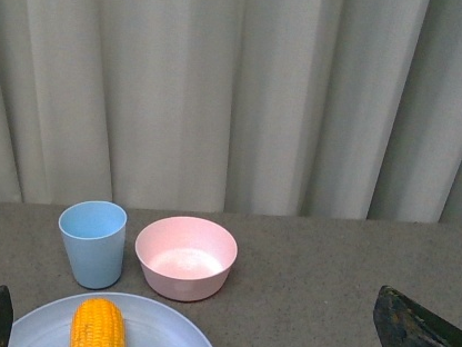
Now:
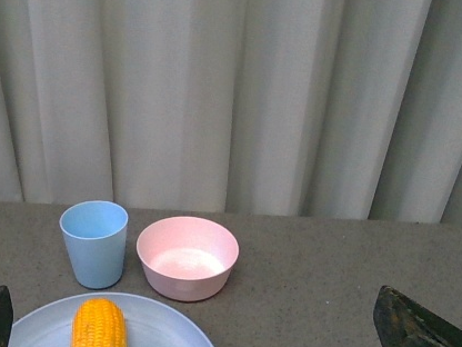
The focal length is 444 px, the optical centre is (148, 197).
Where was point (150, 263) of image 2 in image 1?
[149, 263]
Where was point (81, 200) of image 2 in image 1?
[80, 201]
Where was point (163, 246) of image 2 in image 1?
[162, 246]
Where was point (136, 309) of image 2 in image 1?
[134, 309]
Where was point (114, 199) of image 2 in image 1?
[113, 199]
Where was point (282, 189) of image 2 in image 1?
[281, 189]
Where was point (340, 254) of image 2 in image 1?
[338, 253]
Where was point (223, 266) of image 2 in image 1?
[222, 266]
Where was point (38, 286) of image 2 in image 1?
[37, 286]
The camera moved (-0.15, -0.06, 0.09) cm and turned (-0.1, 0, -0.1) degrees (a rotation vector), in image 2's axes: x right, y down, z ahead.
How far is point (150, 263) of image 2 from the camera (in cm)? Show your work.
Same point in image 1: (149, 263)
Lens distortion: small
With the camera's turn undone = (149, 263) rotated by (0.1, 0, 0.1) degrees = (149, 262)
Parallax in x = 149 - 150 = -1 px, too small to triangulate
Estimated depth ≈ 55.1 cm
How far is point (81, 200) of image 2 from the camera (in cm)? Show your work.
Same point in image 1: (80, 201)
Lens distortion: small
With the camera's turn undone = (80, 201) rotated by (0.1, 0, 0.1) degrees = (80, 200)
Parallax in x = 80 - 81 = -1 px, too small to triangulate
Estimated depth ≈ 68.7 cm
